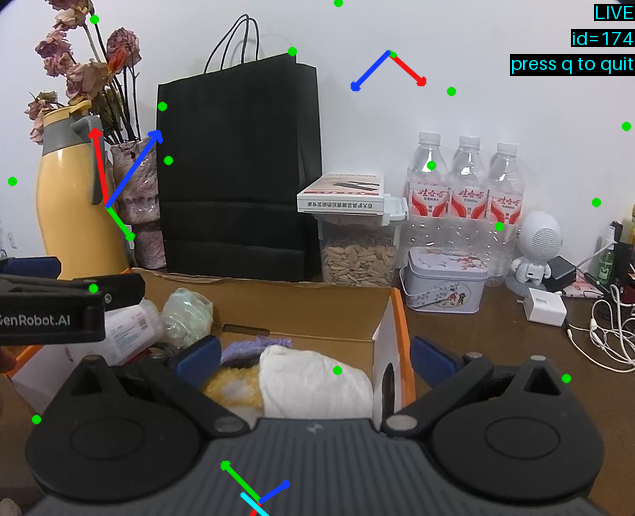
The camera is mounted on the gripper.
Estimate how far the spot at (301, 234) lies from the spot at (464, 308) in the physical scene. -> 0.238 m
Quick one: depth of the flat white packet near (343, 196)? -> 0.317 m
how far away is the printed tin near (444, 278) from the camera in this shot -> 0.342 m
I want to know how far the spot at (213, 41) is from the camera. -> 0.400 m
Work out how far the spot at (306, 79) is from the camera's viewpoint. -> 0.339 m
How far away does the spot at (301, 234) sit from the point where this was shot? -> 0.386 m
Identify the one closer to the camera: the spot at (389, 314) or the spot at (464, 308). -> The spot at (389, 314)
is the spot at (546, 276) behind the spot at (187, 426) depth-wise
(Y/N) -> Y
